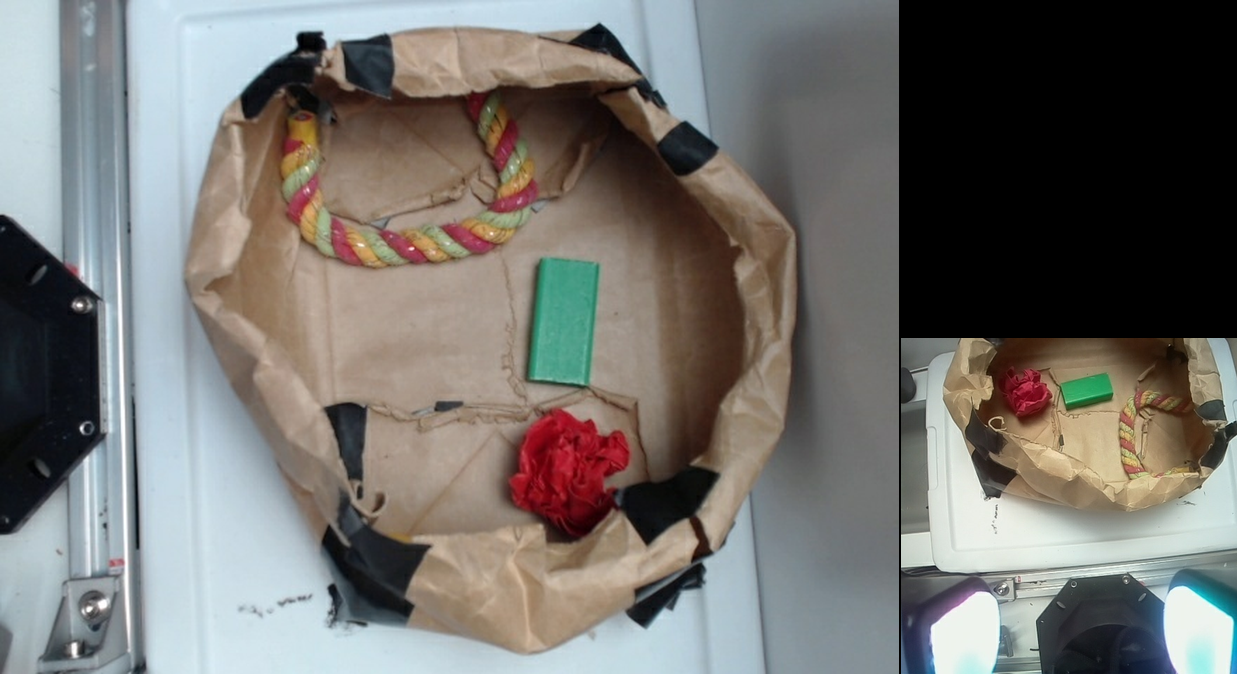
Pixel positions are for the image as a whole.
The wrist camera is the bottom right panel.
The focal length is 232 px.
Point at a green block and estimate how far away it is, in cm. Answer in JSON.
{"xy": [1086, 390], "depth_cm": 28.3}
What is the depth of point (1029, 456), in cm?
17.9
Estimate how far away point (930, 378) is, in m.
0.298
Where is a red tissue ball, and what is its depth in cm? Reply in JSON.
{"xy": [1024, 390], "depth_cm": 25.6}
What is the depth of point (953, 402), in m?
0.182
